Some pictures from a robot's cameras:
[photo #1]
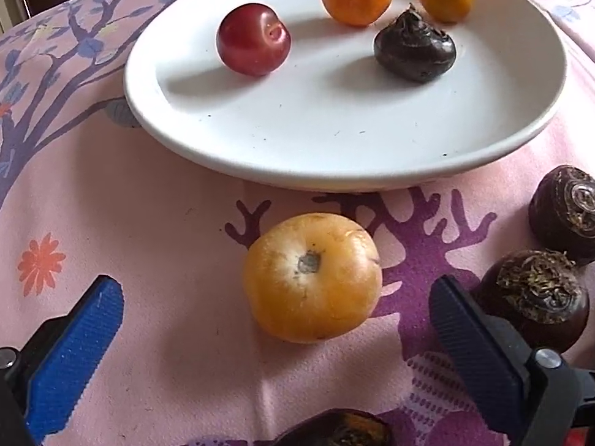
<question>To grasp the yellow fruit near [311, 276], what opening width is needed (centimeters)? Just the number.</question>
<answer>4.0</answer>
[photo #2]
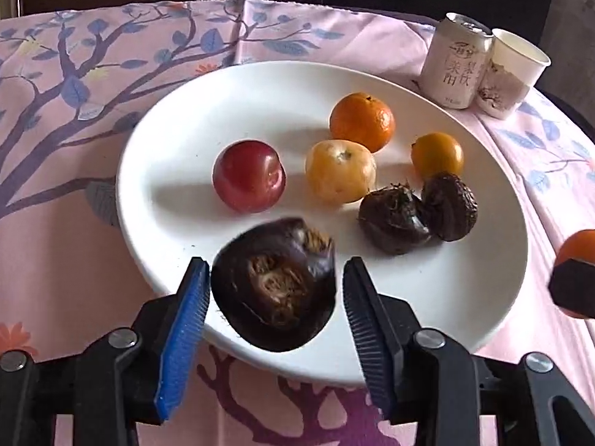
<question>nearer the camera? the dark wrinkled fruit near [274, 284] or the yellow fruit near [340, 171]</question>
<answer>dark wrinkled fruit</answer>
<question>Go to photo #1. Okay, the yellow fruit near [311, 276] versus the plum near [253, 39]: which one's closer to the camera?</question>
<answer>yellow fruit</answer>
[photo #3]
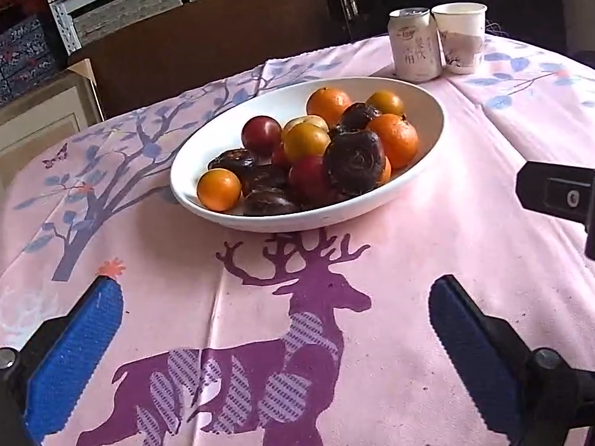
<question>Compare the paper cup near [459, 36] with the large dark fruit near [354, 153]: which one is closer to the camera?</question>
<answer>large dark fruit</answer>
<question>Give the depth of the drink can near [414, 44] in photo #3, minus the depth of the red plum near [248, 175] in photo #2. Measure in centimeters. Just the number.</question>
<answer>22.6</answer>
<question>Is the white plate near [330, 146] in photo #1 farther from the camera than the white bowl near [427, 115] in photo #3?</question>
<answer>nope</answer>
